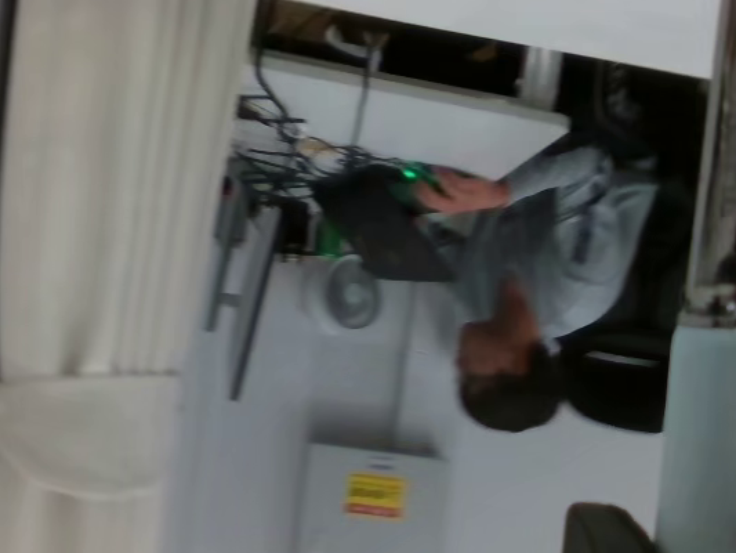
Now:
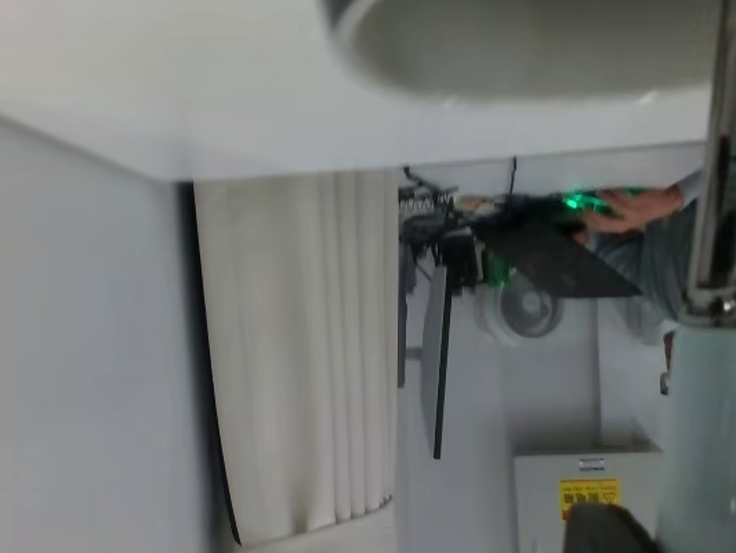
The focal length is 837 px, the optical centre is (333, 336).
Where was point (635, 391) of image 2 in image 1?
[433, 399]
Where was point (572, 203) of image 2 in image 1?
[409, 173]
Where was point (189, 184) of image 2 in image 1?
out of view
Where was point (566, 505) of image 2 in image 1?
[352, 498]
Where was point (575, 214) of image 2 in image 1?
[410, 186]
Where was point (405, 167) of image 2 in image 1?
[256, 69]
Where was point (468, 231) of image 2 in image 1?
[306, 192]
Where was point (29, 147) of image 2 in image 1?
out of view
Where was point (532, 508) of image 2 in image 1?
[317, 495]
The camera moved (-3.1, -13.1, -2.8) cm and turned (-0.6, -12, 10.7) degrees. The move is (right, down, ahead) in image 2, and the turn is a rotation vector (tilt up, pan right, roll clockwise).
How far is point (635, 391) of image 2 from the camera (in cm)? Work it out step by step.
Same point in image 1: (433, 399)
Lens distortion: small
Corrected for the turn = (433, 399) rotated by (0.6, 12, -10.7) degrees = (627, 356)
Disparity in y = 356 - 391 = -35 px
Pixels from centre = 356 - 336 = 20 px
Depth = (focal length * move down - pixels from centre * move ahead) / disparity = (837 * (-13.1) - 20 * (-2.8)) / (-35) = (-10964.7 - (-56)) / (-35) = -10908.7 / (-35) = 311.7 cm
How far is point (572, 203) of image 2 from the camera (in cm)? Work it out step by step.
Same point in image 1: (409, 173)
Lens distortion: small
Corrected for the turn = (409, 173) rotated by (0.6, 12, -10.7) degrees = (557, 129)
Disparity in y = 129 - 203 = -74 px
Pixels from centre = 129 - 336 = -207 px
Depth = (focal length * move down - pixels from centre * move ahead) / disparity = (837 * (-13.1) - (-207) * (-2.8)) / (-74) = (-10964.7 - 579.6) / (-74) = -11544.3 / (-74) = 156.0 cm
